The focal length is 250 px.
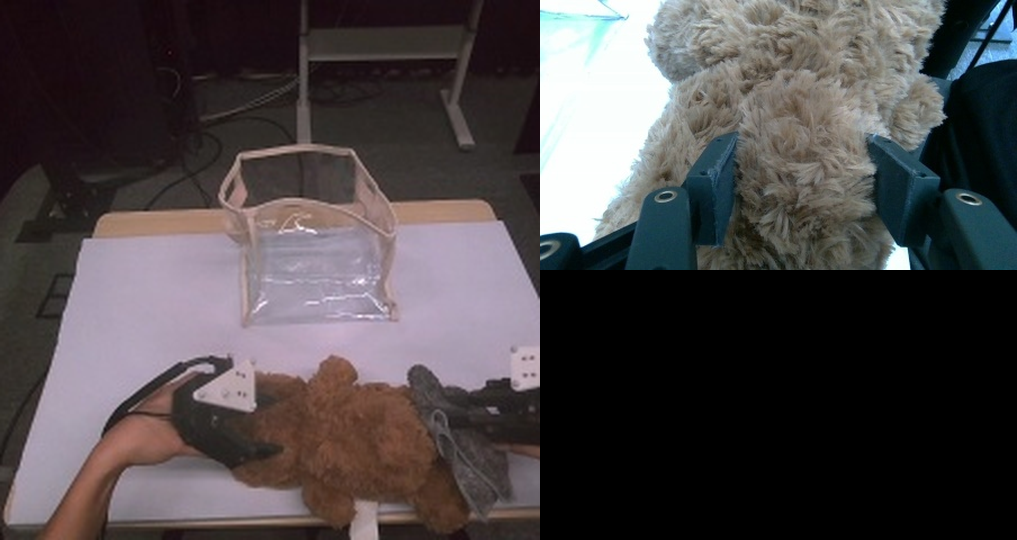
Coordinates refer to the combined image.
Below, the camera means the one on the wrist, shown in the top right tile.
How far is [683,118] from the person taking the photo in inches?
3.80

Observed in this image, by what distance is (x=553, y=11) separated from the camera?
285 millimetres

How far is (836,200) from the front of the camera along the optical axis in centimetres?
8.2

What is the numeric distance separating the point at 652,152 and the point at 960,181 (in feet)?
0.916

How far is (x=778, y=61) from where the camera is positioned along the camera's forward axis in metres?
0.098

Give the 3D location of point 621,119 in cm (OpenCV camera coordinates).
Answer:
(-14.3, -1.4, 22.1)

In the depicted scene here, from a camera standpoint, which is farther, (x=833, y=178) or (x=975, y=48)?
(x=975, y=48)

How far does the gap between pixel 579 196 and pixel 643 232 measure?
19.2cm

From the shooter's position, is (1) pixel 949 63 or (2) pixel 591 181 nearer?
(2) pixel 591 181

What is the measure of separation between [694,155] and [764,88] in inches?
1.46

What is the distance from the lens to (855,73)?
0.323 ft

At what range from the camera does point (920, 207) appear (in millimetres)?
68

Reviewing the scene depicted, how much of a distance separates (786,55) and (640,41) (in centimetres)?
23.6

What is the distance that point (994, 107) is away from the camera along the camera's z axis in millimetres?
255

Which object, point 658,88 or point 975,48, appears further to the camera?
point 975,48

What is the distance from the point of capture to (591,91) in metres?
0.237

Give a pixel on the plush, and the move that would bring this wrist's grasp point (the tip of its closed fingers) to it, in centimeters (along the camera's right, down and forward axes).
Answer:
(801,169), offset (-0.2, 0.4, -2.9)

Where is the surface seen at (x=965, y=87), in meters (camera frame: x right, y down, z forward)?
(0.230, -0.059, 0.298)
